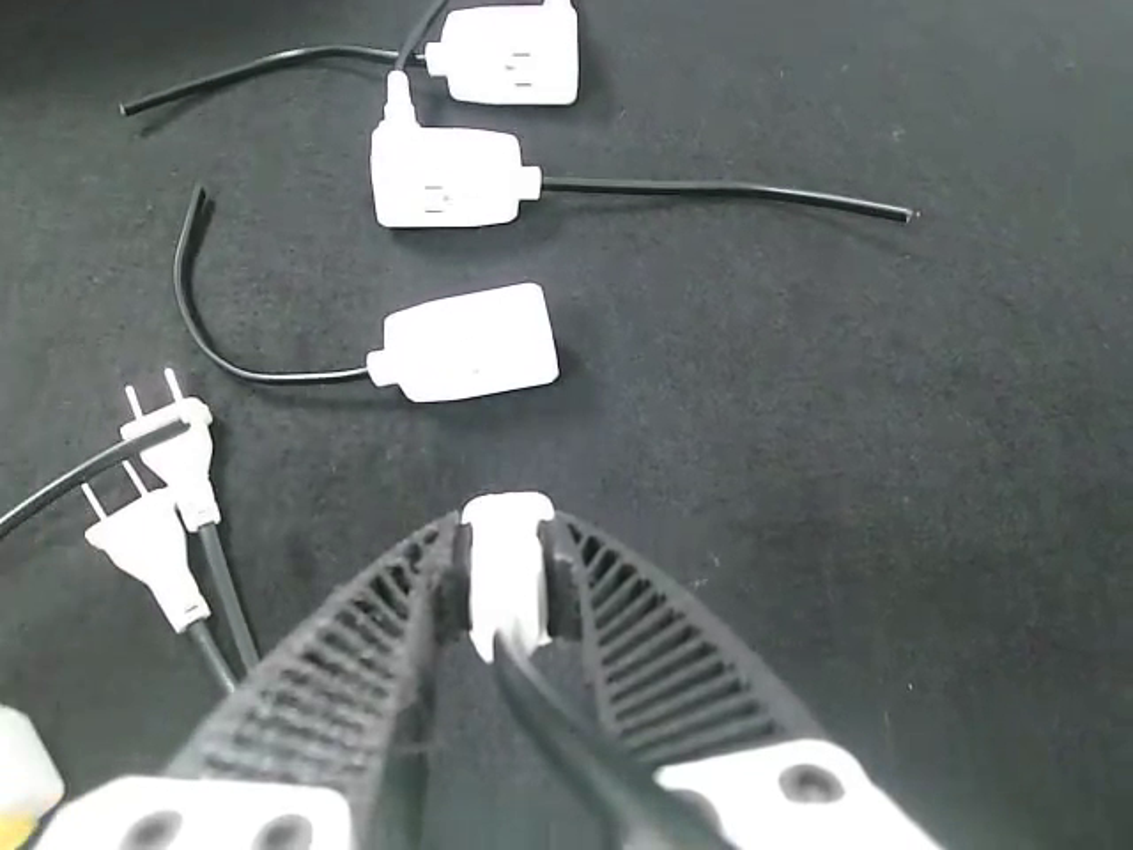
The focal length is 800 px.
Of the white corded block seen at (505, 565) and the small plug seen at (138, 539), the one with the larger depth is the small plug.
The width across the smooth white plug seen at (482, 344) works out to 0.030 meters.
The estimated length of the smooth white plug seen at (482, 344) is 0.056 meters.
